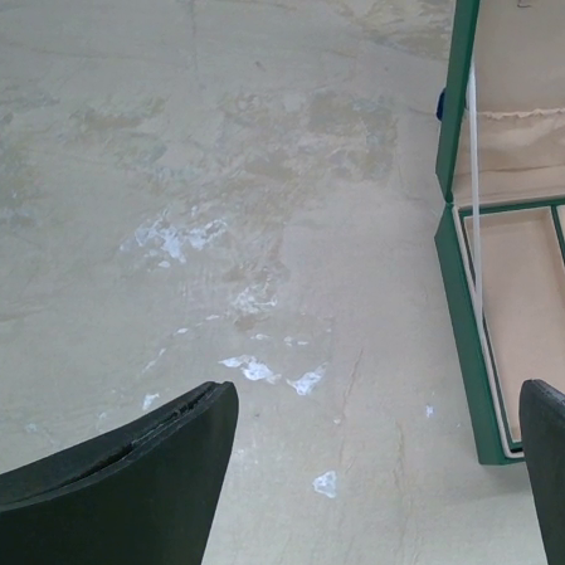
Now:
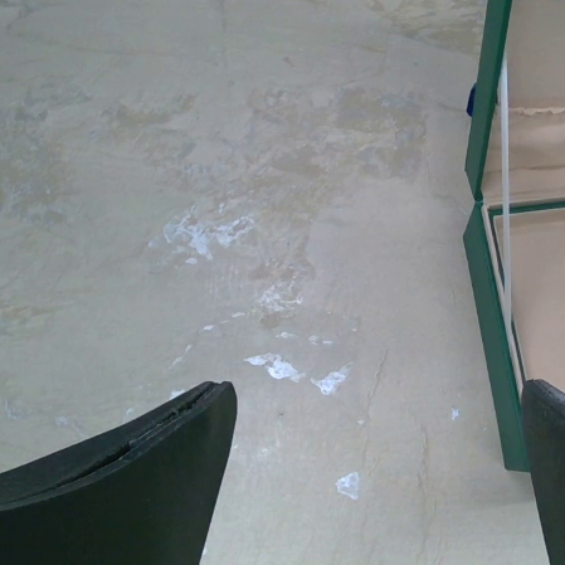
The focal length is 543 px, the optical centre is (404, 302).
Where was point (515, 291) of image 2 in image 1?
[486, 290]
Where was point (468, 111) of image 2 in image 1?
[438, 115]
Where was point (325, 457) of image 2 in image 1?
[301, 457]
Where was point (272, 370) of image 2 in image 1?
[247, 372]
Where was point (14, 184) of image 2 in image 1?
out of view
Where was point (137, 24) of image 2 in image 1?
[105, 27]
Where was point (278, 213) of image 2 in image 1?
[251, 216]
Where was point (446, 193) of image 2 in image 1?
[417, 195]
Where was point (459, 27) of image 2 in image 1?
[428, 33]
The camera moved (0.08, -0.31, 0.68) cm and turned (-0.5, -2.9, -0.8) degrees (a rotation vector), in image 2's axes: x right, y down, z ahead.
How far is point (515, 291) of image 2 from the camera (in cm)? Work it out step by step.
Match in image 1: (486, 290)
Lens distortion: small
Without the rotation = (486, 290) rotated by (0.5, 2.9, 0.8) degrees = (515, 286)
Parallax in y = 286 - 291 = -5 px, too small to triangulate
Estimated depth: about 35.2 cm
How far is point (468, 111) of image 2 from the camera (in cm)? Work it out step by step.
Match in image 1: (438, 115)
Lens distortion: small
Without the rotation = (438, 115) rotated by (0.5, 2.9, 0.8) degrees = (469, 109)
Parallax in y = 109 - 111 = -2 px, too small to triangulate
Estimated depth: about 42.5 cm
